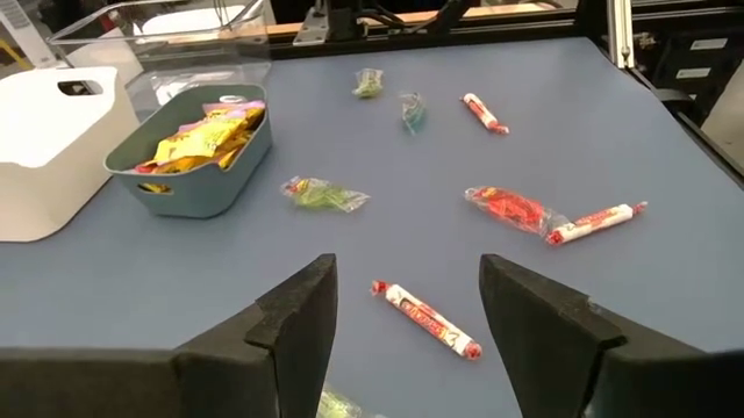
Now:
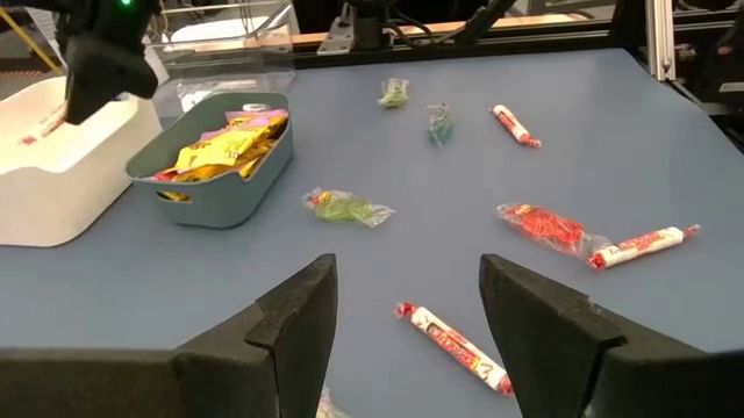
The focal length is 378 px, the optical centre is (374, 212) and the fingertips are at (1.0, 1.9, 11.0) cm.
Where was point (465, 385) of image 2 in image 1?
[435, 354]
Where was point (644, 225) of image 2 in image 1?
[599, 204]
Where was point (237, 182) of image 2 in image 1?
[217, 173]
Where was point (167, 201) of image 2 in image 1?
[148, 193]
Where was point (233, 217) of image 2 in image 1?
[213, 207]
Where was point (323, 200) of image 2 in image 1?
[301, 188]
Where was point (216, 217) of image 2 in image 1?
[197, 207]
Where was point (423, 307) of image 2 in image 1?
[397, 284]
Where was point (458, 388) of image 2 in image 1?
[429, 357]
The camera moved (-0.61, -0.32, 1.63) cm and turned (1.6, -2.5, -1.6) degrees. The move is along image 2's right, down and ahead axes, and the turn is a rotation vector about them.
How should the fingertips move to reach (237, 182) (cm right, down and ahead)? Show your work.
Match in image 1: (217, 173)
Lens distortion: small
With the camera's turn undone = (217, 173) rotated by (-1.6, 2.5, 1.6) degrees = (237, 180)
Parallax in y = 180 − 182 = -2 px, too small to triangulate
Depth ≈ 30.3 cm
Right of the camera = (x − centre x) × depth / focal length = (237 − 374) × 30.3 / 378 = -11.0 cm
Down from the camera = (y − centre y) × depth / focal length = (182 − 212) × 30.3 / 378 = -2.4 cm
From the fingertips = (right, down, depth) − fingertips = (-11.0, -2.4, 30.3) − (1.0, 1.9, 11.0) = (-12.0, -4.3, 19.3) cm
Would closing now pinch that exact spot? no
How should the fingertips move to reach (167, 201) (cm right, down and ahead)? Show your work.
Match in image 1: (148, 193)
Lens distortion: small
With the camera's turn undone = (148, 193) rotated by (-1.6, 2.5, 1.6) degrees = (171, 198)
Parallax in x = 171 − 167 = 4 px, too small to triangulate
Depth ≈ 30.6 cm
Right of the camera = (x − centre x) × depth / focal length = (167 − 374) × 30.6 / 378 = -16.8 cm
Down from the camera = (y − centre y) × depth / focal length = (201 − 212) × 30.6 / 378 = -0.9 cm
From the fingertips = (right, down, depth) − fingertips = (-16.8, -0.9, 30.6) − (1.0, 1.9, 11.0) = (-17.8, -2.8, 19.6) cm
Would closing now pinch that exact spot? no
